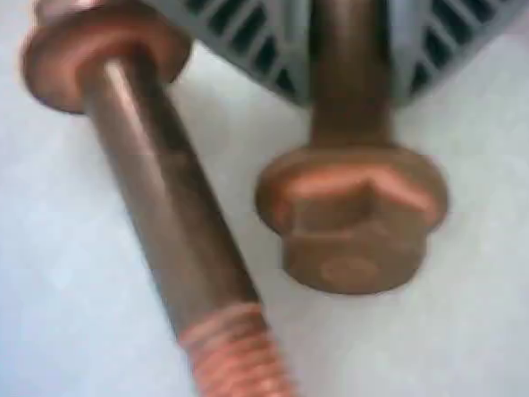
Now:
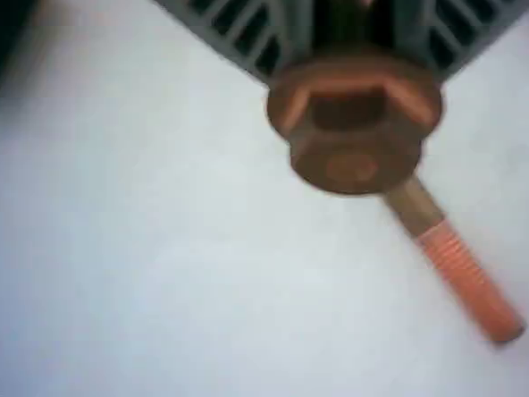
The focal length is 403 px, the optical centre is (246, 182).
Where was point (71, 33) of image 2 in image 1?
out of view
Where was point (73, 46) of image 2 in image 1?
out of view
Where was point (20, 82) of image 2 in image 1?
out of view
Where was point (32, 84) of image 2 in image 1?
out of view
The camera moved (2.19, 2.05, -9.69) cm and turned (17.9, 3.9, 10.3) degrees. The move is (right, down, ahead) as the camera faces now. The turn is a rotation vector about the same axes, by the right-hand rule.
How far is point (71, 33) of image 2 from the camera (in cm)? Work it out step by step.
Same point in image 1: out of view, so can't triangulate
Depth by eye ≈ 21.4 cm
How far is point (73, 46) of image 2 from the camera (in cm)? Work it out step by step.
Same point in image 1: out of view, so can't triangulate
Depth by eye ≈ 21.5 cm
